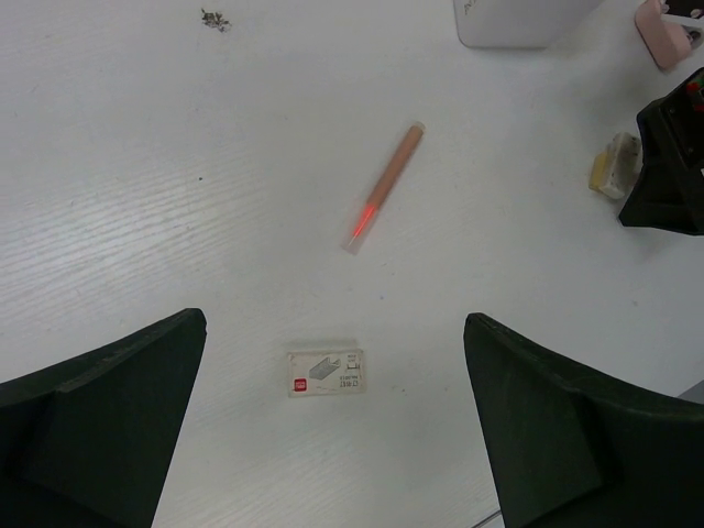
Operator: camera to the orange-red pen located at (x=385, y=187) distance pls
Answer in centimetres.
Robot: I'd say 33.2 centimetres.
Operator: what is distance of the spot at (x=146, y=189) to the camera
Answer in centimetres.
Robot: About 30.2 centimetres.
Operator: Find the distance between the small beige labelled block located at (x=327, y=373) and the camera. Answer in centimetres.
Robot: It's roughly 30.3 centimetres from the lens.
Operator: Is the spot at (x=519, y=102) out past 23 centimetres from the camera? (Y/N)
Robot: Y
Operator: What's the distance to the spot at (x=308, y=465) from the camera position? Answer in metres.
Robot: It's 0.309 metres away.
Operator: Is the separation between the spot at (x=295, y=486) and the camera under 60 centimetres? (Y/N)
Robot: Y
